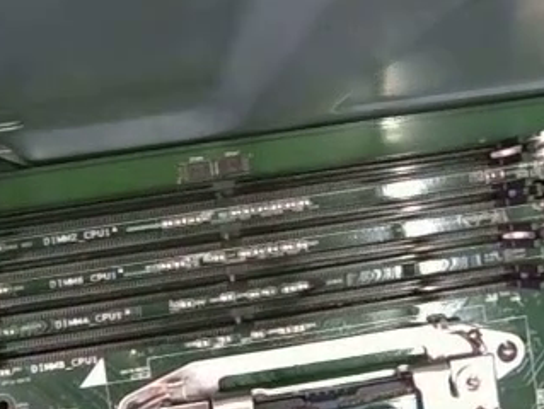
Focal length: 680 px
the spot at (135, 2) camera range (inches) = 3.2
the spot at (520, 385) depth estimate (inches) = 7.0
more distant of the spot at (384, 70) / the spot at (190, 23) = spot at (384, 70)
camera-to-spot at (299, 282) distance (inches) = 6.6
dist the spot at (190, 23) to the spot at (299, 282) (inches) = 3.6
